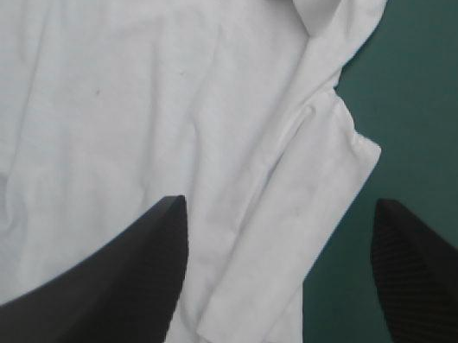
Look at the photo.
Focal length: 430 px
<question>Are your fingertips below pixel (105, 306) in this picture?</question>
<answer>No.</answer>
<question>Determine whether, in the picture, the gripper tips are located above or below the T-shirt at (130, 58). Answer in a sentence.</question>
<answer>The gripper tips appear below the T-shirt at (130, 58) in the picture.</answer>
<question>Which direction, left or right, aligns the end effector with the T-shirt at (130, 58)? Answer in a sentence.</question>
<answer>To reach the T-shirt at (130, 58), the hand has to go left.</answer>
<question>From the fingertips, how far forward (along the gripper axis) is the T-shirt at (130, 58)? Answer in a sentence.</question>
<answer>Projected onto the approach axis, the distance from the fingertips to the T-shirt at (130, 58) comes to 0.257 m.</answer>
